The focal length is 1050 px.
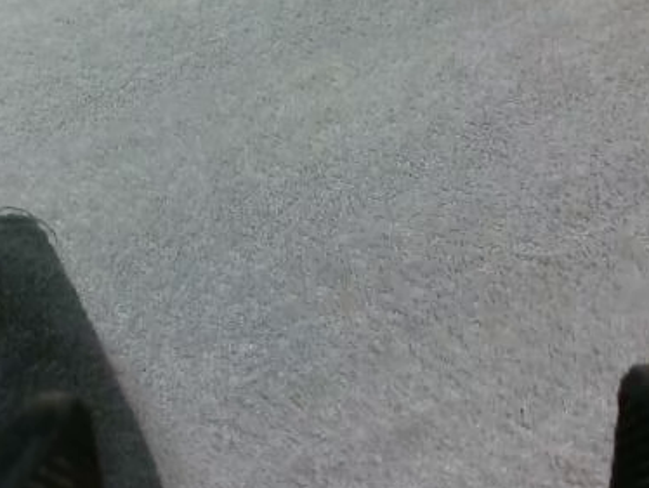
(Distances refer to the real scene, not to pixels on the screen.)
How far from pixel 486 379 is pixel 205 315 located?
0.11m

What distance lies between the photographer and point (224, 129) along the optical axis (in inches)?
18.54

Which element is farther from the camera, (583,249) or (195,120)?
(195,120)

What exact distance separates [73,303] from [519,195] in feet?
0.60

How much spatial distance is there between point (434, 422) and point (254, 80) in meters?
0.20

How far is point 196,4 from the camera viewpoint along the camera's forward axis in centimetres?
53.5

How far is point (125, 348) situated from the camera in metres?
0.40

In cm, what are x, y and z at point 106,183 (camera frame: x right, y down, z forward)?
(-9.4, -2.6, 45.6)

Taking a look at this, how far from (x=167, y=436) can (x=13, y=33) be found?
0.26 meters

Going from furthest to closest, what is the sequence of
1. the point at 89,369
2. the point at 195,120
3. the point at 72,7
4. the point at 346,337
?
1. the point at 72,7
2. the point at 195,120
3. the point at 346,337
4. the point at 89,369

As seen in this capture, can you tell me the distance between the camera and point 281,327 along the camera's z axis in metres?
0.40

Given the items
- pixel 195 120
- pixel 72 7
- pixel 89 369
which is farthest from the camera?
pixel 72 7

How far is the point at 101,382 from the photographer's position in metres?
0.34

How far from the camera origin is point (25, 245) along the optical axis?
0.36 m

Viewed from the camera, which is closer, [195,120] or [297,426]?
[297,426]

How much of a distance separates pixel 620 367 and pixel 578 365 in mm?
14

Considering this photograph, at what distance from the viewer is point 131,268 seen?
0.42m

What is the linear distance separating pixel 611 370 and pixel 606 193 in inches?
3.35

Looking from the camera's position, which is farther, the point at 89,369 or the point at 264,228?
the point at 264,228

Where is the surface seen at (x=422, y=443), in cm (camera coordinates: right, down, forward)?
(3.3, 6.6, 35.7)

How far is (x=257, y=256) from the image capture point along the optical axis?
0.42m

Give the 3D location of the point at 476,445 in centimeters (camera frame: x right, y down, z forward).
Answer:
(5.0, 6.7, 35.5)

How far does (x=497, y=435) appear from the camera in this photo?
0.36 metres
